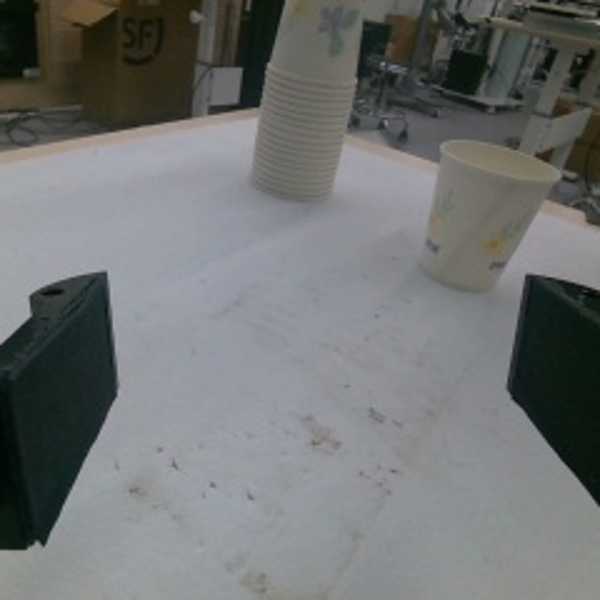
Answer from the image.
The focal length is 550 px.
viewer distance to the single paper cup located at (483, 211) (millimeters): 323
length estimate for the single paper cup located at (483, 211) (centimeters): 9.9
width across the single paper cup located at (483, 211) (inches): 2.3
